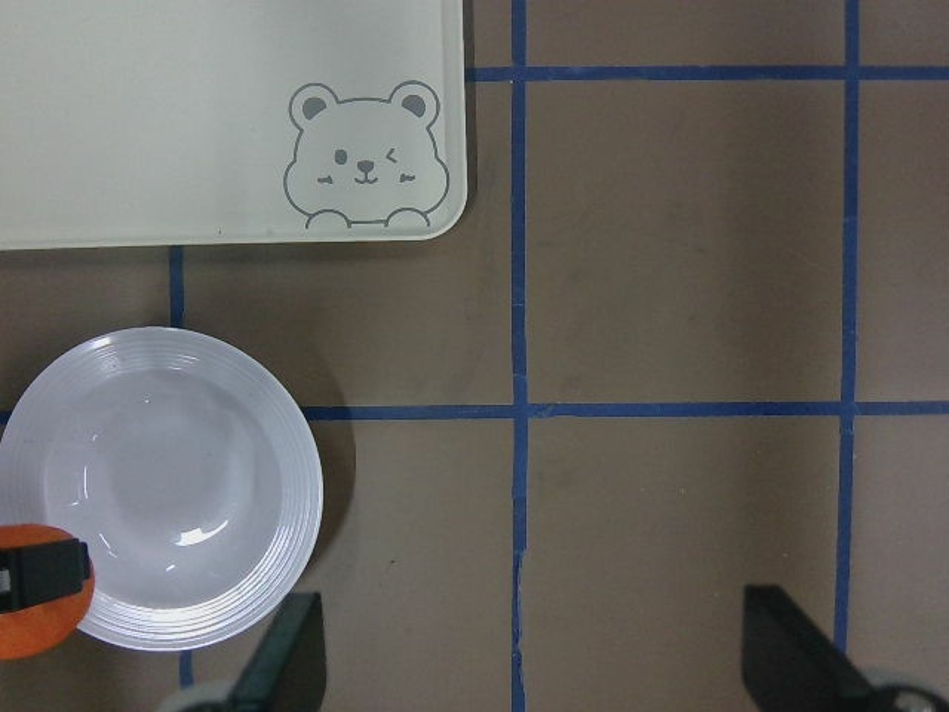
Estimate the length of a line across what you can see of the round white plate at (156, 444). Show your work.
Physical size: about 22.2 cm
Opposite edges: (65, 353), (263, 614)
Size in the image = sqrt((263 - 65)^2 + (614 - 353)^2) = 328 px
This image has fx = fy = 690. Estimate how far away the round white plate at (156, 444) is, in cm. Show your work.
Distance = focal length * physical size / size in the image = 690 * 22.2 / 328 = 46.7 cm
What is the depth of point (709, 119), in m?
0.488
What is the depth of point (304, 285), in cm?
49.2
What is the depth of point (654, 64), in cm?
48.6
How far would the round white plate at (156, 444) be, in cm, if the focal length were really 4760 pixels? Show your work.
Distance = focal length * physical size / size in the image = 4760 * 22.2 / 328 = 322.2 cm
